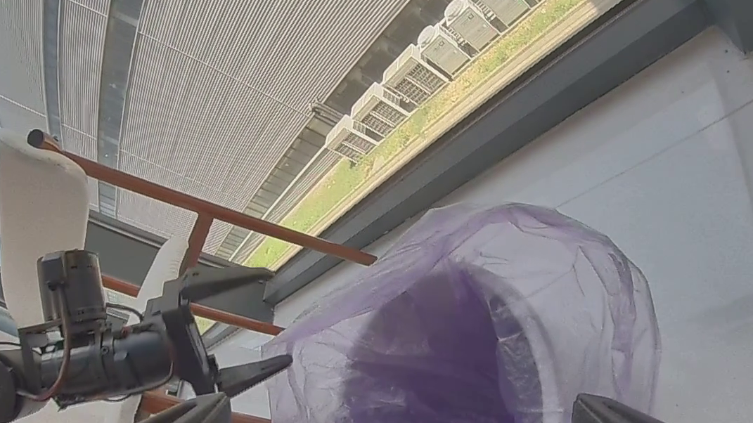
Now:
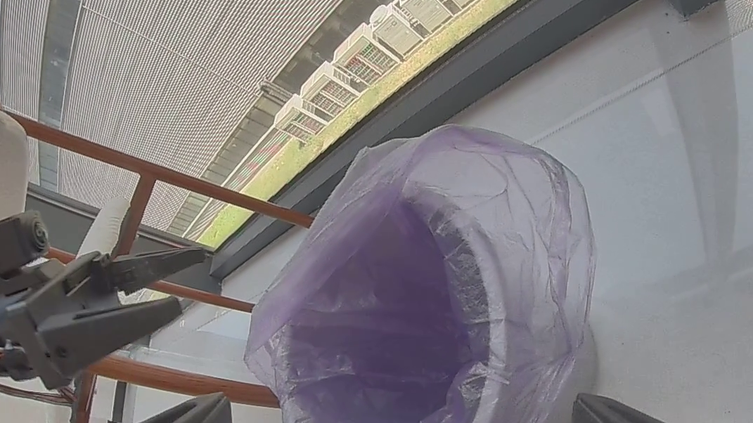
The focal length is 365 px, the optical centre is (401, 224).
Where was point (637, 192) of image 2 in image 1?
[698, 246]
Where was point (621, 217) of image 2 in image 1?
[681, 273]
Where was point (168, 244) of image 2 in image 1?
[227, 270]
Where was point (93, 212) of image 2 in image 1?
[157, 241]
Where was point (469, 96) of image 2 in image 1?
[523, 137]
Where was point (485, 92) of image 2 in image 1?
[540, 132]
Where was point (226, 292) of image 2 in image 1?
[277, 320]
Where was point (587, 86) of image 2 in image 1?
[645, 129]
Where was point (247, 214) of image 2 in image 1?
[300, 244]
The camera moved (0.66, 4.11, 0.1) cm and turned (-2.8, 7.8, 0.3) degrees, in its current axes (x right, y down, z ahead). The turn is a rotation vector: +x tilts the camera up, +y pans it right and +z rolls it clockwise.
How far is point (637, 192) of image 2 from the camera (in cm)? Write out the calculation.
In image 1: (698, 246)
Lens distortion: too large to triangulate
Depth by eye ≈ 36.2 cm
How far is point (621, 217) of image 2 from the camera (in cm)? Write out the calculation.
In image 1: (681, 273)
Lens distortion: too large to triangulate
Depth by eye ≈ 36.8 cm
